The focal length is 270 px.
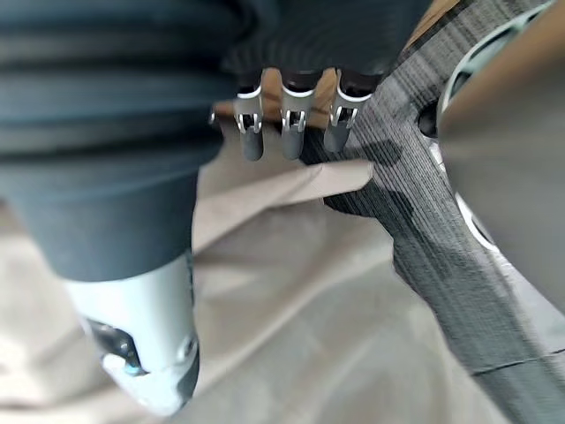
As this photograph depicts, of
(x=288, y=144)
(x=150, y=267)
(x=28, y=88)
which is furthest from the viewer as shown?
(x=288, y=144)

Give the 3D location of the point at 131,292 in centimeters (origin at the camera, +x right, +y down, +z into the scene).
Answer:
(-3.3, 1.6, 6.2)

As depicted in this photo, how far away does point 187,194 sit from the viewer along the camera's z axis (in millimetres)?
61

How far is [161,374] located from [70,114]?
0.068 metres

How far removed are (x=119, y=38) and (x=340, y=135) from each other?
0.137 metres

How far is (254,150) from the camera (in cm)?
17.0

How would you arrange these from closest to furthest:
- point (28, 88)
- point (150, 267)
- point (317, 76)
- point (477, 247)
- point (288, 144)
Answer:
point (28, 88)
point (150, 267)
point (317, 76)
point (288, 144)
point (477, 247)

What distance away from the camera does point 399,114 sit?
56.1cm

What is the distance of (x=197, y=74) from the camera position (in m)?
0.046

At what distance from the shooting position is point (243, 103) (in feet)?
0.438

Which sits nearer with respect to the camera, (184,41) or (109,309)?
(184,41)

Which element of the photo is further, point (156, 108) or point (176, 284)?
point (176, 284)

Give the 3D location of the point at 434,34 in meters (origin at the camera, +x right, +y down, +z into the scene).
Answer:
(0.301, -0.355, 0.500)

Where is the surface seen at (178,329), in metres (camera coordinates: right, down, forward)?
(-0.027, 0.030, 0.073)

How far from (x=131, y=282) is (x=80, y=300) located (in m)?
0.014

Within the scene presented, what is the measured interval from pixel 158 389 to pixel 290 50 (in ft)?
0.312

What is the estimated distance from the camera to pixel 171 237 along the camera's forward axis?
6.2 cm

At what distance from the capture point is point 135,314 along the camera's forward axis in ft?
0.212

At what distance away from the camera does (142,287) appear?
0.206ft

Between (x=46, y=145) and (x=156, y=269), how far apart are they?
32mm

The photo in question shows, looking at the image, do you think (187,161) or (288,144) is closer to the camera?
(187,161)

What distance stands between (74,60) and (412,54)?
65.1 cm

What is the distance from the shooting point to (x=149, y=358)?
70mm
